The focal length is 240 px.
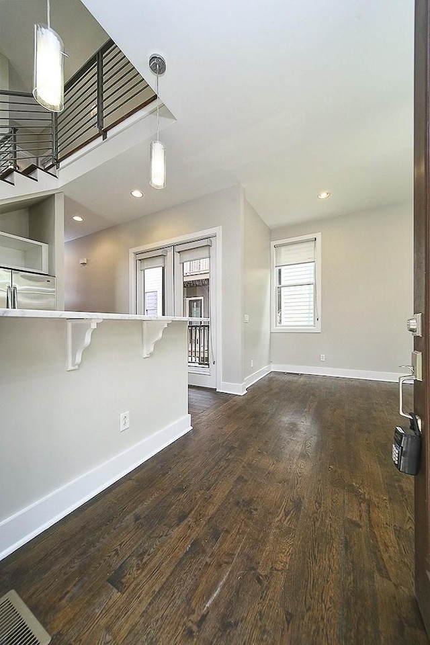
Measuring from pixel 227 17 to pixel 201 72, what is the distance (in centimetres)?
38

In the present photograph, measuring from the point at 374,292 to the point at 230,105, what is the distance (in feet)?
11.8

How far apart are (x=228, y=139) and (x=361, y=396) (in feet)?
11.5

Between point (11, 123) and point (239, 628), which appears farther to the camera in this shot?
point (11, 123)

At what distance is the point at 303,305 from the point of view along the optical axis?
15.9 ft

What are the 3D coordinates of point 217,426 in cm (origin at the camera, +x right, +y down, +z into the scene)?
(2, 99, 230)

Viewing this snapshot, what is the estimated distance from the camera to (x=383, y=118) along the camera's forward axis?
2328mm

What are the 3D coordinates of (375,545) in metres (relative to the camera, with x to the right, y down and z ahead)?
(0.71, 0.99, 1.07)

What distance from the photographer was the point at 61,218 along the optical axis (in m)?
3.61

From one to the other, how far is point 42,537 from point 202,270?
10.7 ft

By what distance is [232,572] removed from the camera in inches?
37.0

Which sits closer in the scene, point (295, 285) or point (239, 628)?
point (239, 628)

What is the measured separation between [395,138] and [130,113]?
283 centimetres

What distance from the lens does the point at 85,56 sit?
3455 millimetres

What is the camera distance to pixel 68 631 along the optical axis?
75 centimetres

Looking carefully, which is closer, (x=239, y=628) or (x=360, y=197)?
(x=239, y=628)

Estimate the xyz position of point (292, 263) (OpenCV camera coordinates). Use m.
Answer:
(1.58, -1.21, 4.92)

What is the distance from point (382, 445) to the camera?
6.36 feet

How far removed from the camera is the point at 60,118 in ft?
12.8

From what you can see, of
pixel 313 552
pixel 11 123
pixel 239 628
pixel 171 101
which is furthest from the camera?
pixel 11 123

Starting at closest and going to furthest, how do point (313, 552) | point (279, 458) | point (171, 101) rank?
1. point (313, 552)
2. point (279, 458)
3. point (171, 101)

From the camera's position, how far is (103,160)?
2873 mm

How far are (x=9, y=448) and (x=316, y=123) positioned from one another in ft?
11.1
